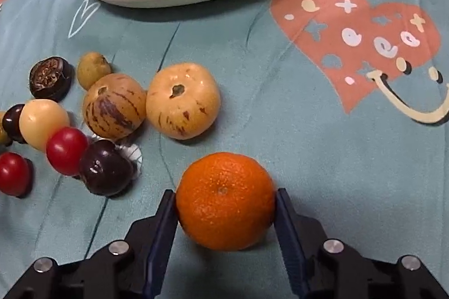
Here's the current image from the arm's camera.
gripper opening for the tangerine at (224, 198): 0.042 m
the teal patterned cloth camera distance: 0.121 m
